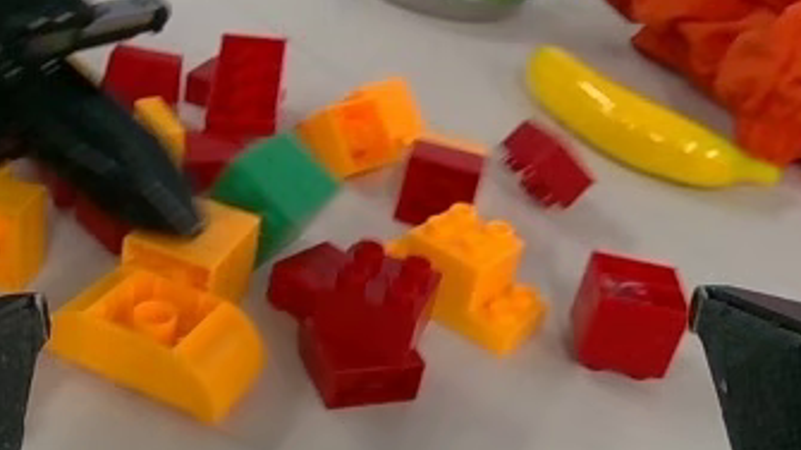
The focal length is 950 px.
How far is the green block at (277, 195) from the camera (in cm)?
33.9
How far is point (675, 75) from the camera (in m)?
0.629
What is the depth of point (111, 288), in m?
0.282
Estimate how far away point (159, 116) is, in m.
0.363
